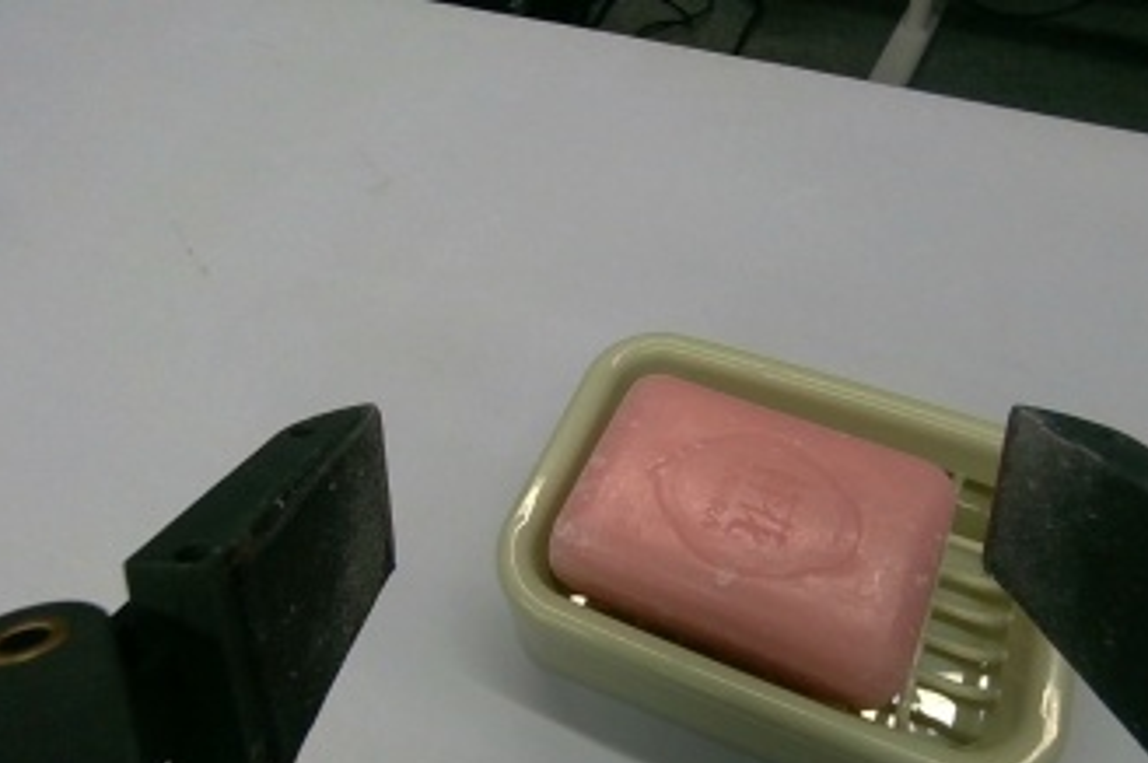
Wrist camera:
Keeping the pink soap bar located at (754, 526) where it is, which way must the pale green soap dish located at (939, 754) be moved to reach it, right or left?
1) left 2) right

1)

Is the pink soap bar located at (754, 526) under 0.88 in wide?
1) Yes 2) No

2)

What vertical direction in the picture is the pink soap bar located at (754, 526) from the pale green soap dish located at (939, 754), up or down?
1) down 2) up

2)

